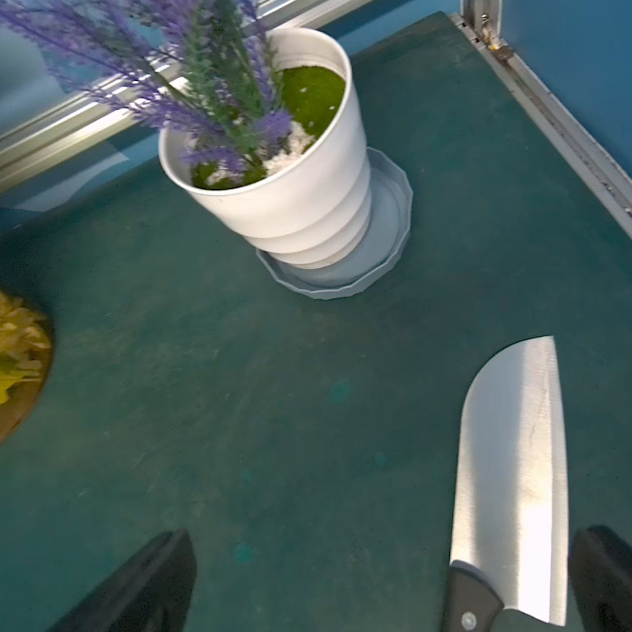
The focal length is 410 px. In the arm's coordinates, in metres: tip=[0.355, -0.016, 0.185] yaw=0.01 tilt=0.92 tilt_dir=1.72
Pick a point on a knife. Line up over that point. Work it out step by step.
Knife: pixel (508, 548)
Where the gripper would land: (427, 554)
Offset right in the picture ≈ 0.048 m
Offset up in the picture ≈ 0.004 m
Picture right, in the arm's axes = (cos(yaw), sin(yaw)) = (cos(0.01), sin(0.01)) = (1.000, 0.010)
Picture up, in the arm's axes = (-sin(yaw), cos(yaw)) = (-0.010, 1.000)
Move = offset right × picture right + offset up × picture up = 0.048 × (1.000, 0.010) + 0.004 × (-0.010, 1.000) = (0.048, 0.004) m
New position = tip + move = (0.355, -0.016) + (0.048, 0.004) = (0.403, -0.012) m
Length of the move = √(0.048² + 0.004²) = 0.048 m
Lined up to begin with (within 0.02 m)? 0.048 ≥ 0.02, so no
